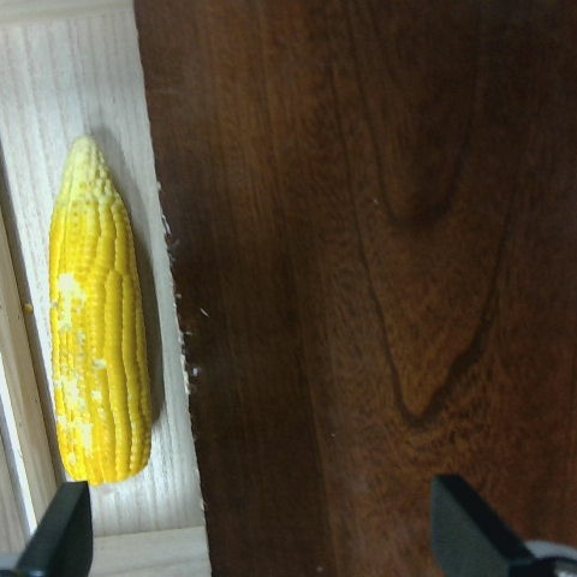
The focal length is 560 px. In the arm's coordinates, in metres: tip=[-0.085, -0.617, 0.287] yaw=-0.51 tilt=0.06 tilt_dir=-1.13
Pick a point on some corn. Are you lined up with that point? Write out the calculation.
Corn: pixel (96, 315)
Where the gripper would land: (235, 396)
Error right in the image ≈ -0.065 m
Error up in the image ≈ 0.030 m
Image right, in the arm's axes = (cos(yaw), sin(yaw)) = (cos(-0.51), sin(-0.51)) = (0.873, -0.488)
Image up, in the arm's axes = (-sin(yaw), cos(yaw)) = (0.488, 0.873)
Move = error right × image right + error up × image up = -0.065 × (0.873, -0.488) + 0.030 × (0.488, 0.873) = (-0.042, 0.058) m
New position = tip + move = (-0.085, -0.617) + (-0.042, 0.058) = (-0.127, -0.559) m
Length of the move = √((-0.042)² + 0.058²) = 0.072 m
Lined up (within 0.02 m)? 0.072 ≥ 0.02, so no
